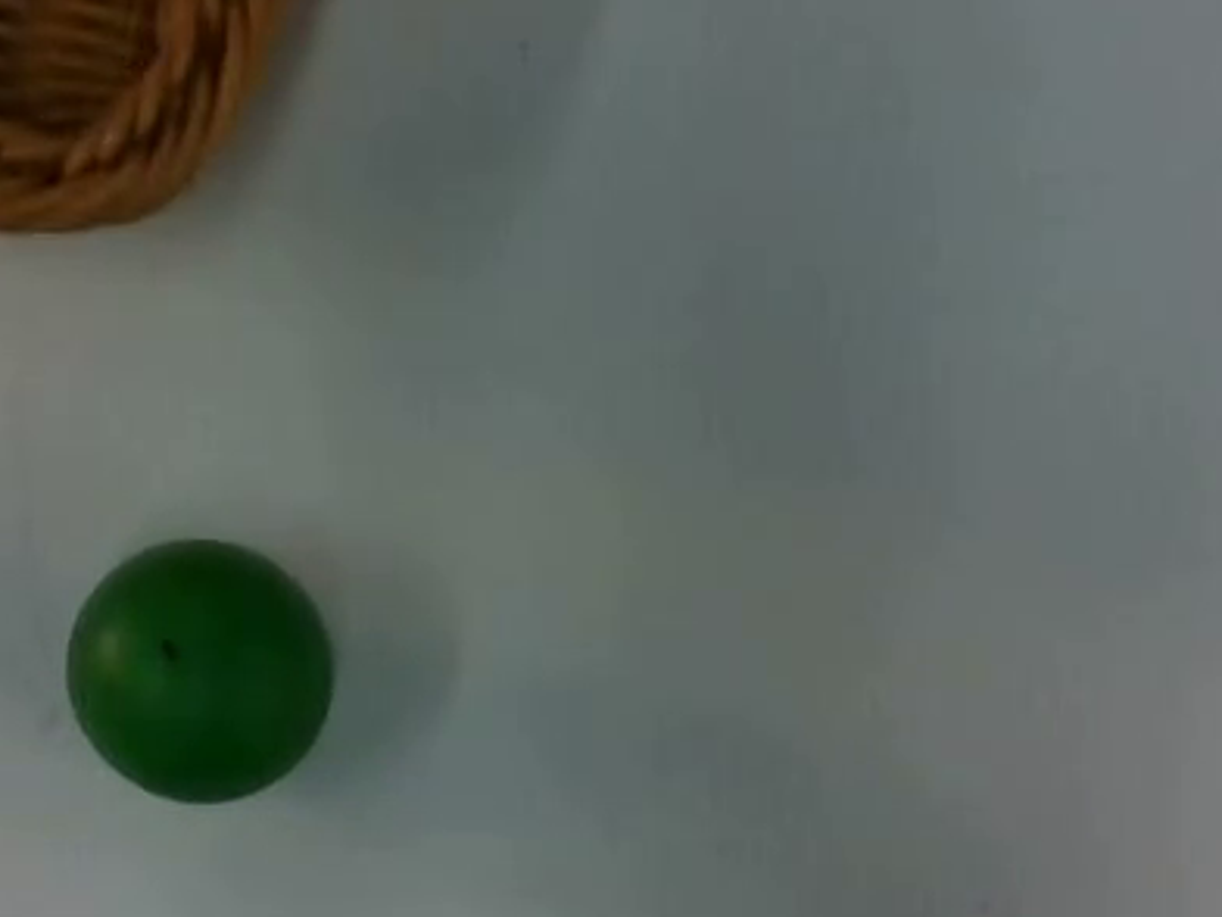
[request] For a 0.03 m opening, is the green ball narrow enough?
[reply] Nope
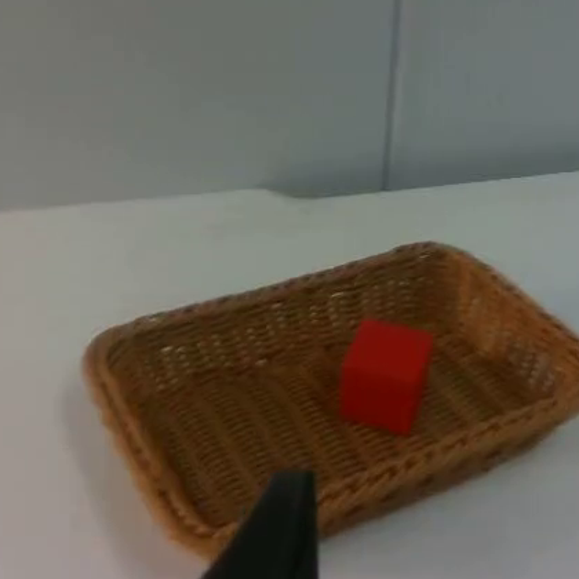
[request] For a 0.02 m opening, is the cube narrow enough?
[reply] Nope
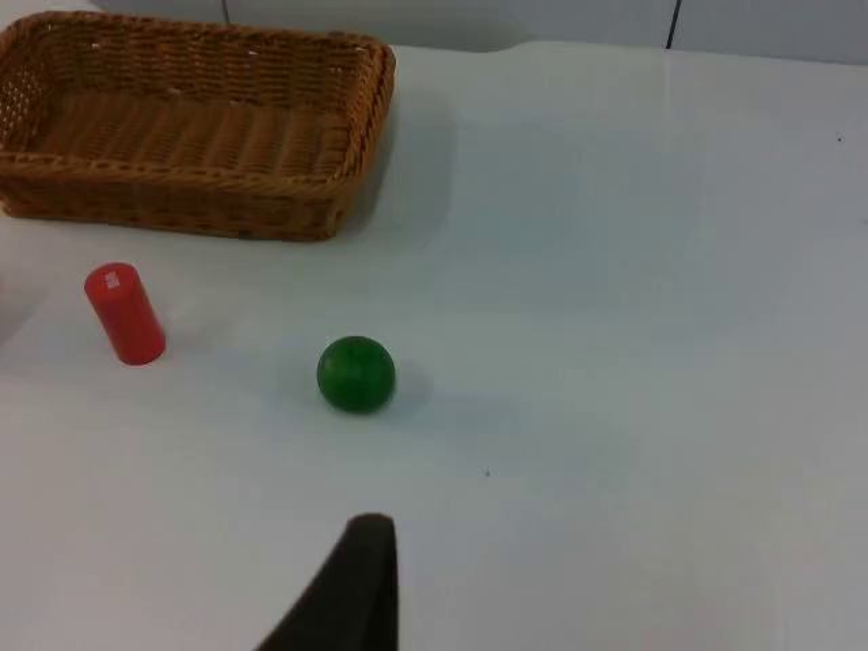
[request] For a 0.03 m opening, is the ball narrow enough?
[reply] Nope
